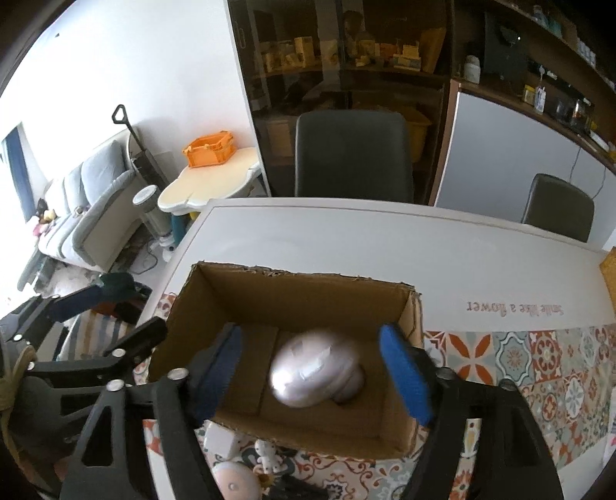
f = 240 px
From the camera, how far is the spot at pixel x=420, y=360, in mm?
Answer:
76 mm.
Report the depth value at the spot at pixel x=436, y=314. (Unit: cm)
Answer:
33 cm.
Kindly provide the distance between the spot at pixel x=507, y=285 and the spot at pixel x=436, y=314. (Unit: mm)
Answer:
185 mm.
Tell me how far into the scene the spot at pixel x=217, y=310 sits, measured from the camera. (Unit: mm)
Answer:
288 mm.
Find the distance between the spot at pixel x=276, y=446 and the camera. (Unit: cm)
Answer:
23 cm.
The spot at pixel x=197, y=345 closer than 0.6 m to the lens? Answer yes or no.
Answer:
Yes.
